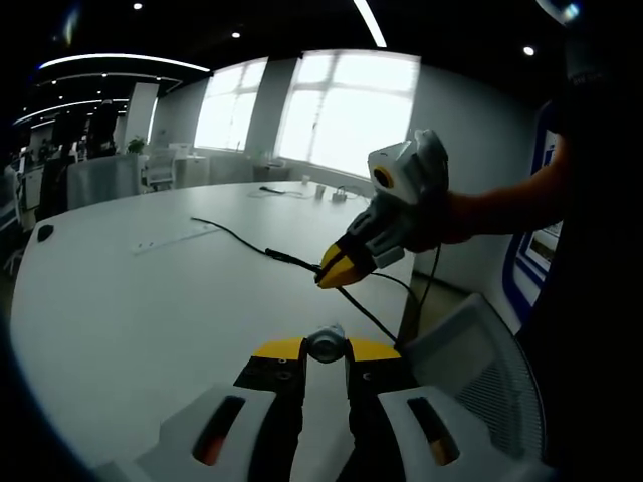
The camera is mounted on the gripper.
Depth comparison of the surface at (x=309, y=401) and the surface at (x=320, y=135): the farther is the surface at (x=320, y=135).
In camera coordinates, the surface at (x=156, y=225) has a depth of 1.7 feet.
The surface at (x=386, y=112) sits 7.3 feet from the camera.
